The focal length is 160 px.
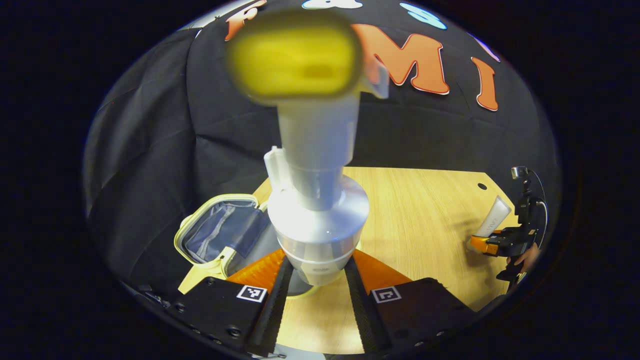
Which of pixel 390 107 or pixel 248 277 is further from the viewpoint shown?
pixel 390 107

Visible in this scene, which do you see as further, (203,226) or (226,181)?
(226,181)

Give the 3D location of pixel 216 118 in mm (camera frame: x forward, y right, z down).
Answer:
(586, -488, -346)

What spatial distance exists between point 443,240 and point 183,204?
1.106 metres

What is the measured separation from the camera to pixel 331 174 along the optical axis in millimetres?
62

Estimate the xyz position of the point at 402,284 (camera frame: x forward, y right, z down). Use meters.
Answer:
(0.064, 0.047, 0.065)

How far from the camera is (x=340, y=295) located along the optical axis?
0.244m

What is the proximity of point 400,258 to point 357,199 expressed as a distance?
0.351 meters

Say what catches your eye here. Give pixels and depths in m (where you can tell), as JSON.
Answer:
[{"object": "white tube", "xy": [491, 217]}, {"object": "small pale yellow suitcase", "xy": [219, 232], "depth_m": 0.394}, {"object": "white pump bottle", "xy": [318, 220], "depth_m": 0.071}]

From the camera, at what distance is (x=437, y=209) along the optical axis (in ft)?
1.378

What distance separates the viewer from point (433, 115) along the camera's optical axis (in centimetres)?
44.4

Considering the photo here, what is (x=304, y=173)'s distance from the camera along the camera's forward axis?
61 mm

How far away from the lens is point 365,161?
680 millimetres

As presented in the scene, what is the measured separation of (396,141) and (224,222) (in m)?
0.710

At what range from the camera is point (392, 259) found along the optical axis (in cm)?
31.6

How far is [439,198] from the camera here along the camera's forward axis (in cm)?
45.8

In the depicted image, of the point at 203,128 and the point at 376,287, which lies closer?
the point at 376,287

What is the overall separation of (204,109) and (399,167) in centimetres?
96.8
